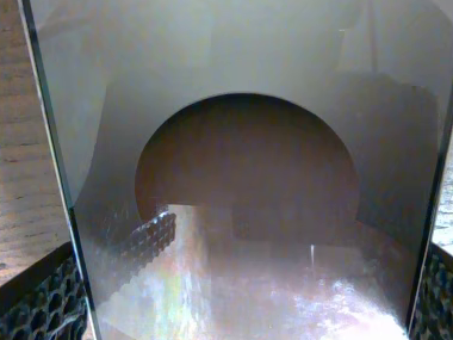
1. For the hand to aim right at the phone at x=250, y=41, up or down according to its camera?
up
